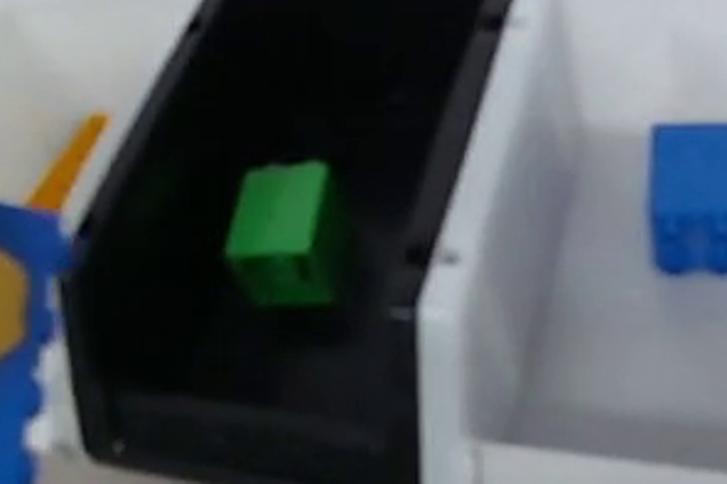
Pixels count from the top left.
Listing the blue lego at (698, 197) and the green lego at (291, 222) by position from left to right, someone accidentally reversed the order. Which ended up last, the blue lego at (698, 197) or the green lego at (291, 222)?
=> the green lego
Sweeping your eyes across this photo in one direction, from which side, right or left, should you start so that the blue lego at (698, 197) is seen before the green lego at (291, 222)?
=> right
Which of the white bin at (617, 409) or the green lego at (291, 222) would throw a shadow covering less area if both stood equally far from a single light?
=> the green lego
